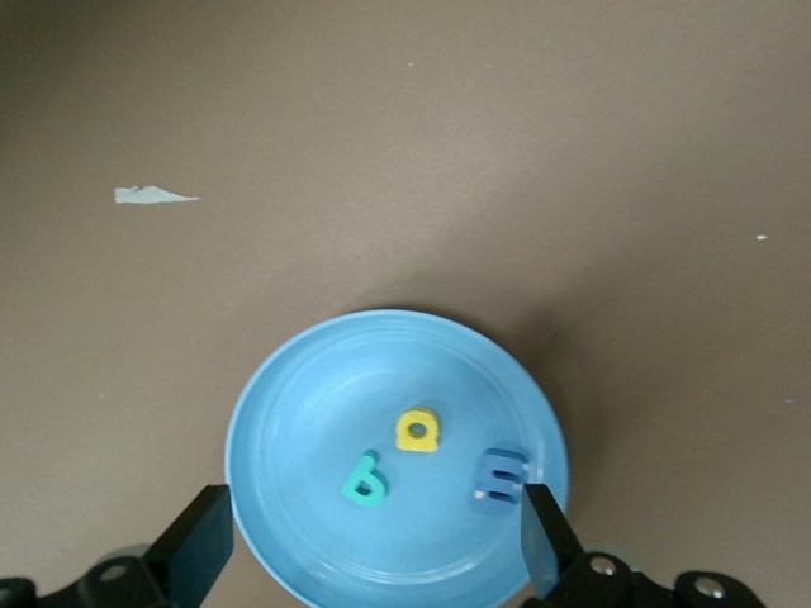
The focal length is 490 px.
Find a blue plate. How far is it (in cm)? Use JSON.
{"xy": [322, 404], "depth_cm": 29.7}
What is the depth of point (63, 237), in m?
0.307
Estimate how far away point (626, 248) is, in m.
0.275
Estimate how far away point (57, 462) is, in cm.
33.0
